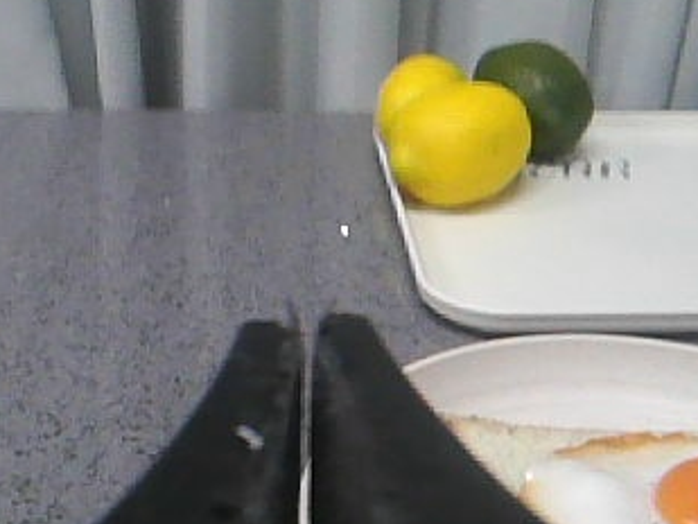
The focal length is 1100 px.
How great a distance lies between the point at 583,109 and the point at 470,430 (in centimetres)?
30.6

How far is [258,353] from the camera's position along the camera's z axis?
0.11 m

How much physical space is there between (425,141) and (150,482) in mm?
471

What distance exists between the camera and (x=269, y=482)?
8.9 cm

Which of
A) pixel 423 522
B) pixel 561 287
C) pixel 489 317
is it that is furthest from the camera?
pixel 561 287

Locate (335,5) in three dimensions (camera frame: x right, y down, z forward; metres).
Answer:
(-0.009, -0.169, 0.721)

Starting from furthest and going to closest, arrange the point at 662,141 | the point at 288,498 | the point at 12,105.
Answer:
the point at 12,105
the point at 662,141
the point at 288,498

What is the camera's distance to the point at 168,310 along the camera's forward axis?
0.47 m

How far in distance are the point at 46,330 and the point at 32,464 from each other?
90mm

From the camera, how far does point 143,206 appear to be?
0.58 meters

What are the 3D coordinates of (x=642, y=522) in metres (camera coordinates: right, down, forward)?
(0.079, 0.070, 0.317)

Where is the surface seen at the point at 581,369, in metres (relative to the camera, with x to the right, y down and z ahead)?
(0.082, 0.037, 0.402)

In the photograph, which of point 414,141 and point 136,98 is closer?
point 414,141

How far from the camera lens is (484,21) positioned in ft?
2.41

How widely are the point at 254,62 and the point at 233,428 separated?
0.69m

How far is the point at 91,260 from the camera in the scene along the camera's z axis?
516 mm

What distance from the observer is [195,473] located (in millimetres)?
88

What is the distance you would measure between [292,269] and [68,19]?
0.32 meters

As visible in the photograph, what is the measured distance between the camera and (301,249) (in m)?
0.53

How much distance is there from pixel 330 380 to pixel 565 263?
42.7cm

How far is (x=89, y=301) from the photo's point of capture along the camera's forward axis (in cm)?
48.1

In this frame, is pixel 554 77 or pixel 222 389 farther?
pixel 554 77

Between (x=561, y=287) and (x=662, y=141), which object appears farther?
(x=662, y=141)
